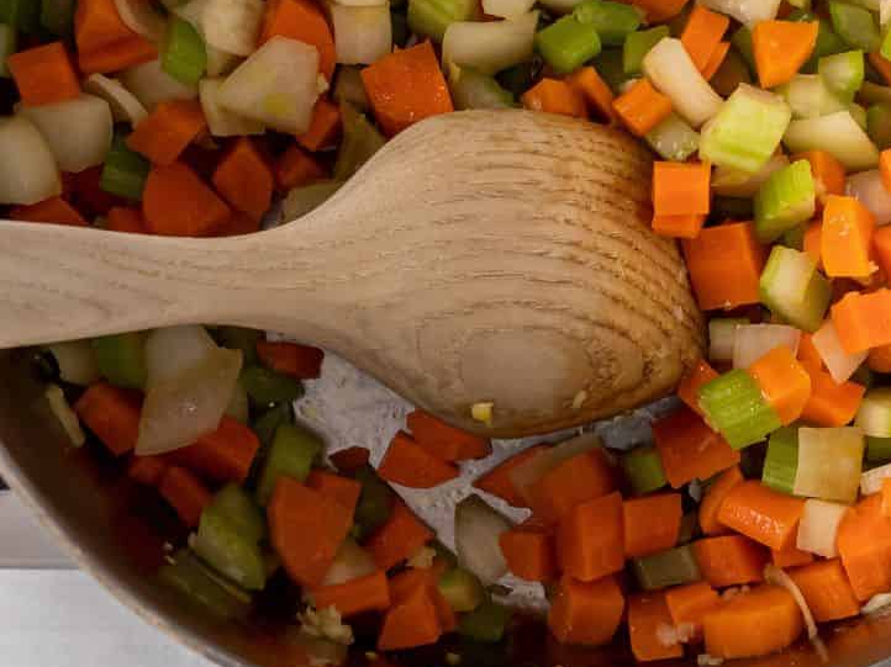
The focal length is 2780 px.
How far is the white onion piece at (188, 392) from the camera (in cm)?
57.6
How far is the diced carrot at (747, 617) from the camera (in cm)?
56.0
